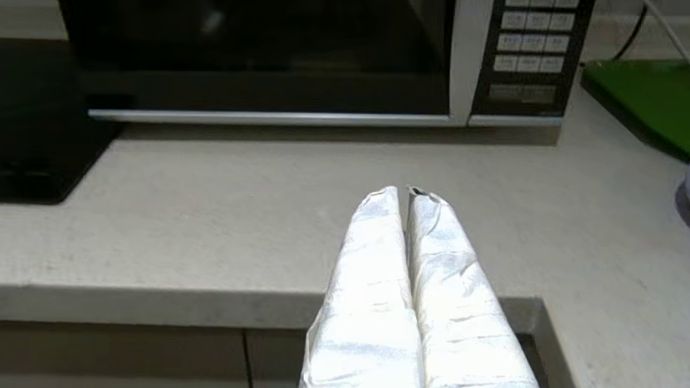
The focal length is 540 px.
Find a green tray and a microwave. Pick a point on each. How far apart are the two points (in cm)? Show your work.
Green tray: pixel (682, 120), depth ≈ 60.8 cm
Microwave: pixel (254, 30), depth ≈ 48.5 cm
Gap in the image plane ≈ 47.2 cm
Depth gap = 60.8 - 48.5 = 12.3 cm
Straight-line distance = √(gap in the image plane² + depth gap²) = √(47.2² + 12.3²) = 48.8 cm
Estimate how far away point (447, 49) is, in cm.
49.1
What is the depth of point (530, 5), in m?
0.47
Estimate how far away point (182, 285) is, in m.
0.38
